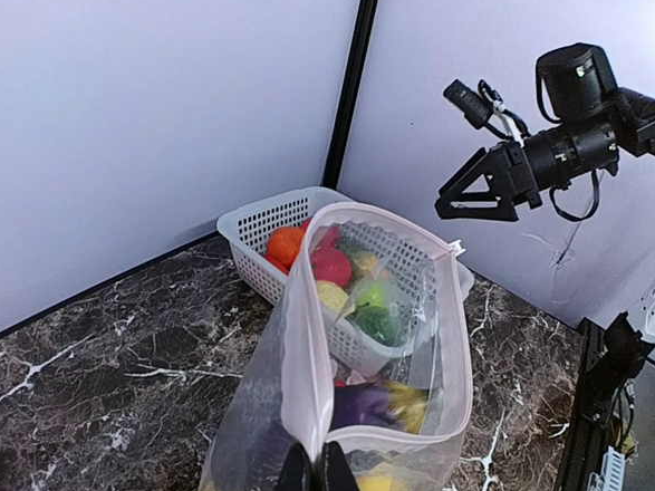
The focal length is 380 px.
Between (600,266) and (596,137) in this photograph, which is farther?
(600,266)

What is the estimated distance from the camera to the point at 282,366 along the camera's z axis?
0.354 feet

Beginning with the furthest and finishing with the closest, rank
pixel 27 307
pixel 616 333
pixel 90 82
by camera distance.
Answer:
pixel 616 333, pixel 27 307, pixel 90 82

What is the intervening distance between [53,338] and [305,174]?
0.67 meters

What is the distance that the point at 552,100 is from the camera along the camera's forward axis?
11.93 inches

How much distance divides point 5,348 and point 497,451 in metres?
0.69

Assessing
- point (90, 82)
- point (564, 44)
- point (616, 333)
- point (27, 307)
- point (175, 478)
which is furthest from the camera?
point (564, 44)

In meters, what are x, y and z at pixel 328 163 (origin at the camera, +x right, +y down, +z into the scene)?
(0.004, -0.213, 0.984)

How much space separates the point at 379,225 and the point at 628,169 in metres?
0.69

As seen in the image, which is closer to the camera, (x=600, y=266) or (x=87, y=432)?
(x=87, y=432)

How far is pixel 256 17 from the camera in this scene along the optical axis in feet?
1.89

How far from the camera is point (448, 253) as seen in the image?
0.718 feet

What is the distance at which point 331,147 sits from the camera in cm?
96.3

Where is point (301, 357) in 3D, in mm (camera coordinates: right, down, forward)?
(-7, 32, 105)

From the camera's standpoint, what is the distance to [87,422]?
34.9cm

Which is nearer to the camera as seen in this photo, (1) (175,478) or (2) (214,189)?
(1) (175,478)

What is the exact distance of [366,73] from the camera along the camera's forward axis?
2.820ft

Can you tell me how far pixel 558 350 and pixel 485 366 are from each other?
19.5cm

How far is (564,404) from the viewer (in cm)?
50.9

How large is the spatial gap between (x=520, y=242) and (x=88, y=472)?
2.850 feet

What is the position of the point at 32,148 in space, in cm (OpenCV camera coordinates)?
(-37.6, -12.8, 37.9)

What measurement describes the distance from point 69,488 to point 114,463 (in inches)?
2.38

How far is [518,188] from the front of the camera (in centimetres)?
32.4
